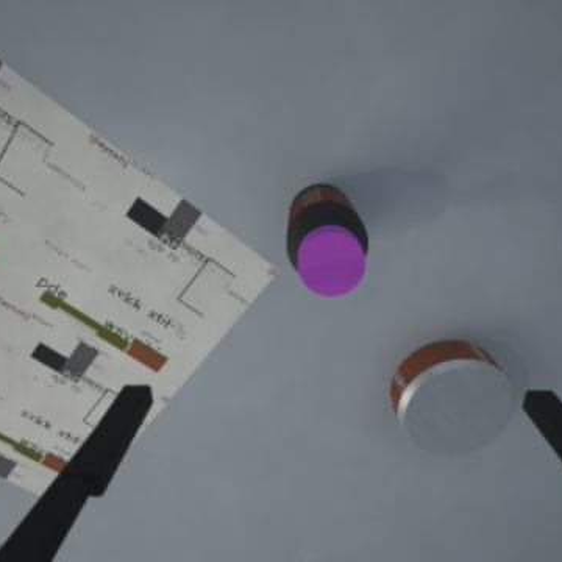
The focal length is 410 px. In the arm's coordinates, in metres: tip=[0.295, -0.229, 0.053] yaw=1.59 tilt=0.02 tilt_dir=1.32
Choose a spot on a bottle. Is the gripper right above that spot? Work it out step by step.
Bottle: pixel (330, 244)
Going straight down, the gripper lands at: (322, 283)
Offset right in the picture: about 0.001 m
Offset up in the picture: about 0.025 m
Picture right, in the arm's axes = (cos(yaw), sin(yaw)) = (cos(1.59), sin(1.59)) = (-0.019, 1.000)
Picture up, in the arm's axes = (-sin(yaw), cos(yaw)) = (-1.000, -0.019)
Move = offset right * picture right + offset up * picture up = 0.001 * (-0.019, 1.000) + 0.025 * (-1.000, -0.019) = (-0.025, 0.001) m
Goal = tip + move = (0.295, -0.229) + (-0.025, 0.001) = (0.270, -0.228) m
Distance to move = sqrt((-0.025)^2 + 0.001^2) = 0.025 m
Lined up (within 0.02 m)? 0.025 >= 0.02, so no
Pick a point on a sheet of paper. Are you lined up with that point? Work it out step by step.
Sheet of paper: pixel (38, 289)
Going straight down, the gripper lands at: (322, 283)
Offset right in the picture: about -0.195 m
Offset up in the picture: about -0.038 m
Picture right, in the arm's axes = (cos(yaw), sin(yaw)) = (cos(1.59), sin(1.59)) = (-0.019, 1.000)
Picture up, in the arm's axes = (-sin(yaw), cos(yaw)) = (-1.000, -0.019)
Move = offset right * picture right + offset up * picture up = -0.195 * (-0.019, 1.000) + (-0.038) * (-1.000, -0.019) = (0.042, -0.194) m
Goal = tip + move = (0.295, -0.229) + (0.042, -0.194) = (0.337, -0.423) m
Distance to move = sqrt(0.042^2 + (-0.194)^2) = 0.198 m
Lined up (within 0.02 m)? 0.198 >= 0.02, so no
